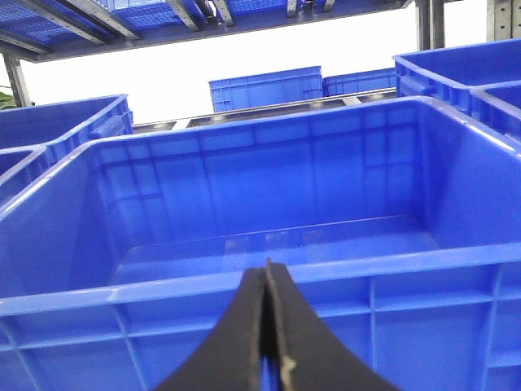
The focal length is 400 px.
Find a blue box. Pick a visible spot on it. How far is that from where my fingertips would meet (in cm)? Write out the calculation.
Where the fingertips would meet: pixel (268, 296), depth ≈ 11.7 cm
Blue box: pixel (295, 85), depth ≈ 154.2 cm
Forward = object depth - fingertip depth = 154.2 - 11.7 = 142.5 cm
Right of the fingertips ≈ 14.2 cm
Down from the fingertips ≈ -42.0 cm
Distance = √(forward² + right² + down²) = √(142.5² + 14.2² + (-42.0)²) = 149.2 cm
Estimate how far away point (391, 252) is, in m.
0.482
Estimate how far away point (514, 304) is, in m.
0.217
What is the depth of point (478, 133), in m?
0.357
